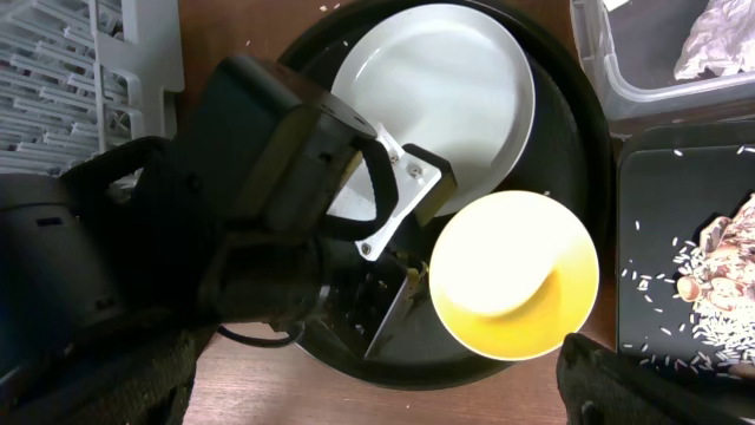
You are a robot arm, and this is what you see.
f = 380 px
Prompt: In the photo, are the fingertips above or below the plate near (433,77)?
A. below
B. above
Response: A

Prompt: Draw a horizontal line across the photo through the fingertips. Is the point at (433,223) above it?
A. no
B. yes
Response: B

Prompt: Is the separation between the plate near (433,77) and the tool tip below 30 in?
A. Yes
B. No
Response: A

